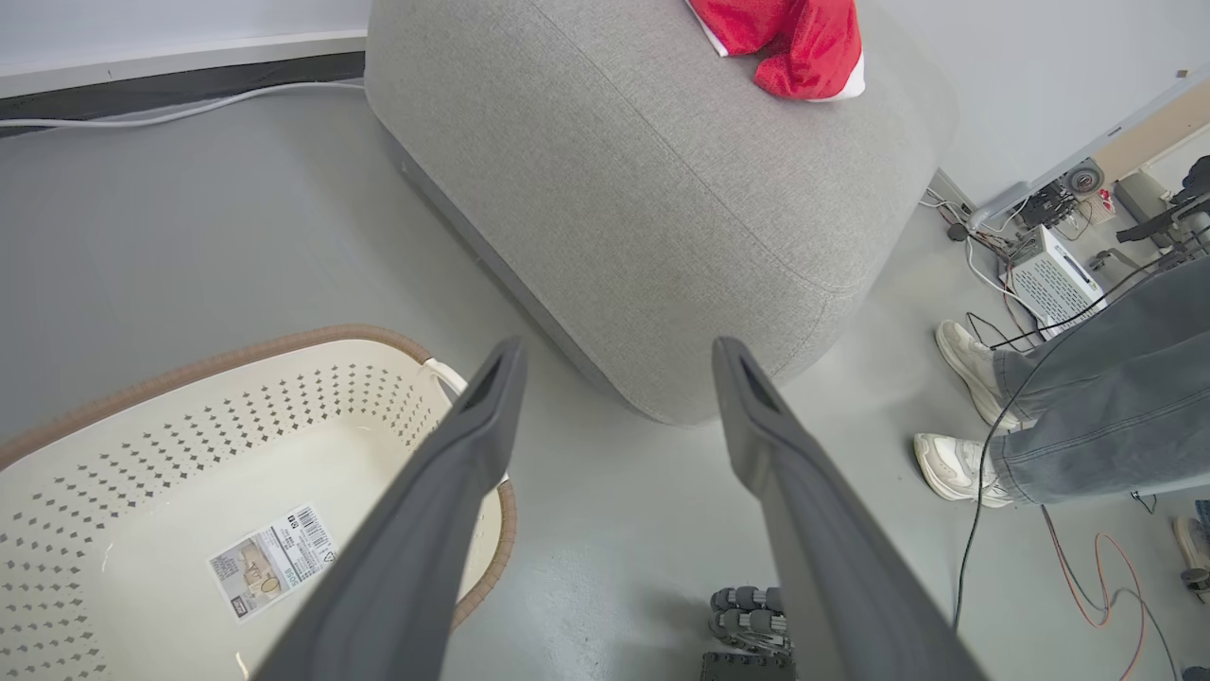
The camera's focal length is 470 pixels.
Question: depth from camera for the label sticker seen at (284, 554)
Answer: 15.2 in

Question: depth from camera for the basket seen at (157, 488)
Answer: 13.3 in

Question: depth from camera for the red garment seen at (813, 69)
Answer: 15.5 in

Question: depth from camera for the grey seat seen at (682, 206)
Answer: 14.2 in

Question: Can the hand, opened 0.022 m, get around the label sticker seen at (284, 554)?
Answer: No

